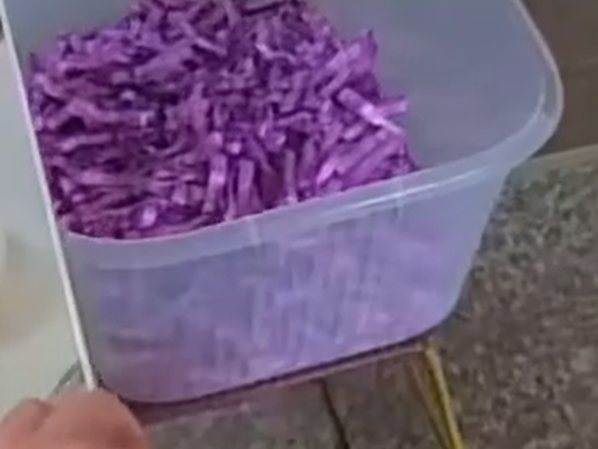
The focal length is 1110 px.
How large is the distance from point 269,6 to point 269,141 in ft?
0.850

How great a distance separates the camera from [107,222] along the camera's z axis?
85.2cm

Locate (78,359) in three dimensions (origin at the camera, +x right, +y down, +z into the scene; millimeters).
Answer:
(-83, 50, 416)

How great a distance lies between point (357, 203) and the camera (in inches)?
25.75

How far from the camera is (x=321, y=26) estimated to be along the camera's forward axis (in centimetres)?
105.0

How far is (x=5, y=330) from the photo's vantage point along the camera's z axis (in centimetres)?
42.1

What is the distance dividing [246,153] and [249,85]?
0.099 m

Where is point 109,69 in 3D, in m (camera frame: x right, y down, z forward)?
(-0.170, -0.139, 0.983)

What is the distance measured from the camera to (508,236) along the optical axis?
139.9 centimetres

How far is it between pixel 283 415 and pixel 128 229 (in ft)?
1.431

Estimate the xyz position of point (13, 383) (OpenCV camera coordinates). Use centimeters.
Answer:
(-10.6, 5.9, 40.9)

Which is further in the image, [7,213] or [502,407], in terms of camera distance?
[502,407]

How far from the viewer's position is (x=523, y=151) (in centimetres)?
69.0

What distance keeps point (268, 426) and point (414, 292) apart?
0.430 meters

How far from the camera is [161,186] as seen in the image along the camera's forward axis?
0.862 meters

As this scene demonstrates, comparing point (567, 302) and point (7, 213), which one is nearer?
point (7, 213)

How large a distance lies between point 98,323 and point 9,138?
343 mm

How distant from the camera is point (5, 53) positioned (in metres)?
0.509

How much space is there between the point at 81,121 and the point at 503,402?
594mm

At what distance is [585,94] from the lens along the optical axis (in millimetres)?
1698
